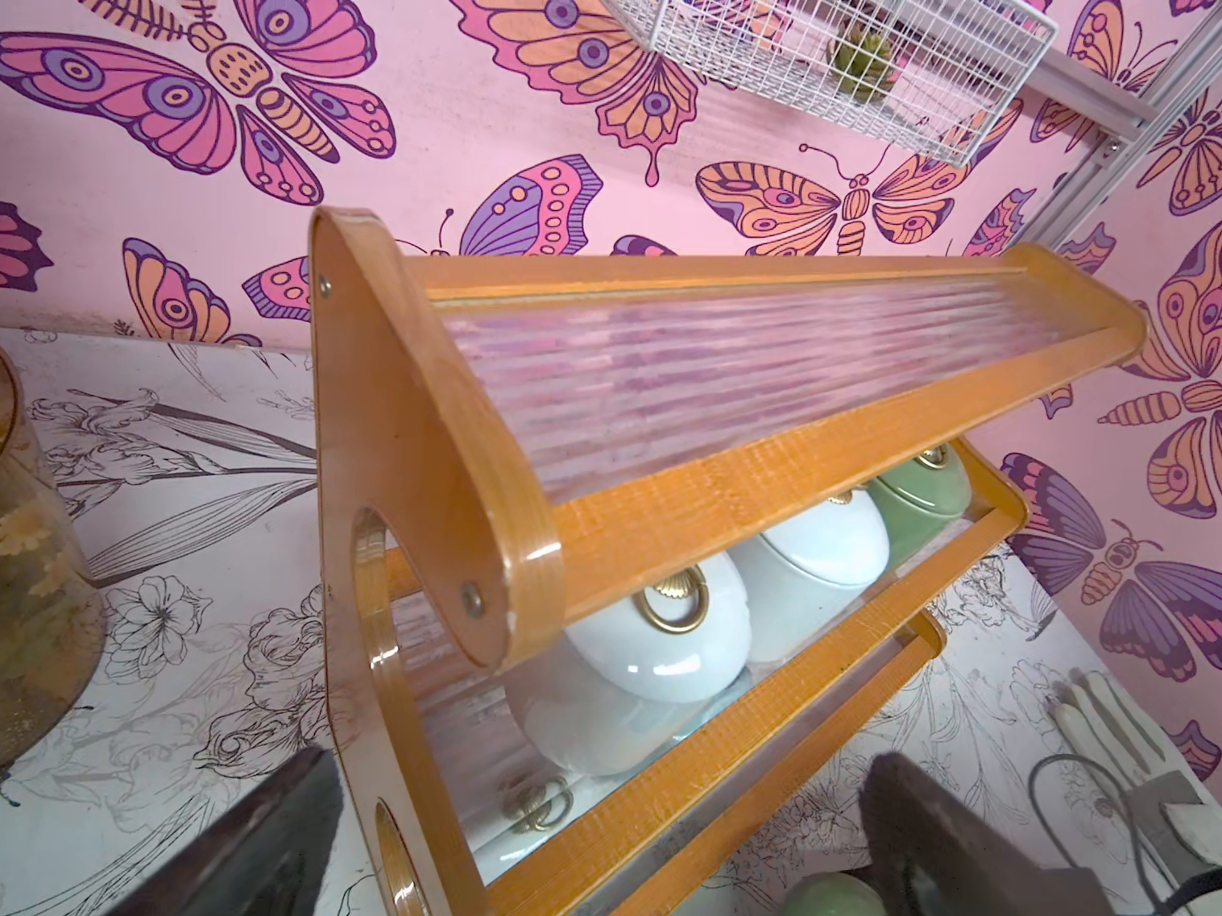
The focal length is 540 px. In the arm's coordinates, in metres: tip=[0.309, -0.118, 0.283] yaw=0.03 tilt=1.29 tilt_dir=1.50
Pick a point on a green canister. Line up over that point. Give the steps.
Green canister: pixel (922, 495)
Going straight down, the gripper lands at: (495, 902)
Gap right in the image ≈ 0.185 m
Gap up in the image ≈ 0.158 m
Image right, in the arm's axes = (cos(yaw), sin(yaw)) = (cos(0.03), sin(0.03)) = (1.000, 0.030)
Image up, in the arm's axes = (-sin(yaw), cos(yaw)) = (-0.030, 1.000)
Move = gap right * image right + gap up * image up = 0.185 * (1.000, 0.030) + 0.158 * (-0.030, 1.000) = (0.180, 0.164) m
Target = tip + move = (0.309, -0.118) + (0.180, 0.164) = (0.489, 0.046) m
Distance to move = sqrt(0.180^2 + 0.164^2) = 0.244 m
Lined up before the move (within 0.02 m)? 0.244 >= 0.02, so no
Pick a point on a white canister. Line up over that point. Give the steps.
White canister: pixel (606, 696)
Going straight down, the gripper lands at: (495, 902)
Gap right in the image ≈ 0.019 m
Gap up in the image ≈ 0.042 m
Image right, in the arm's axes = (cos(yaw), sin(yaw)) = (cos(0.03), sin(0.03)) = (1.000, 0.030)
Image up, in the arm's axes = (-sin(yaw), cos(yaw)) = (-0.030, 1.000)
Move = gap right * image right + gap up * image up = 0.019 * (1.000, 0.030) + 0.042 * (-0.030, 1.000) = (0.018, 0.043) m
Target = tip + move = (0.309, -0.118) + (0.018, 0.043) = (0.327, -0.075) m
Distance to move = sqrt(0.018^2 + 0.043^2) = 0.047 m
Lined up before the move (within 0.02 m)? 0.047 >= 0.02, so no
